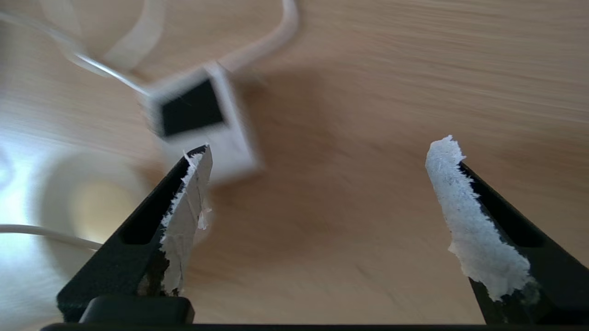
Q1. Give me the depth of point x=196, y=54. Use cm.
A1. About 20.0 centimeters.

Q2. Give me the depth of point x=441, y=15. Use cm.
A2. About 17.5 centimeters.

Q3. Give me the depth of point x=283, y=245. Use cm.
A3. About 19.0 centimeters.

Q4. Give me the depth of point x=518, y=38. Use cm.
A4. About 16.8 centimeters.

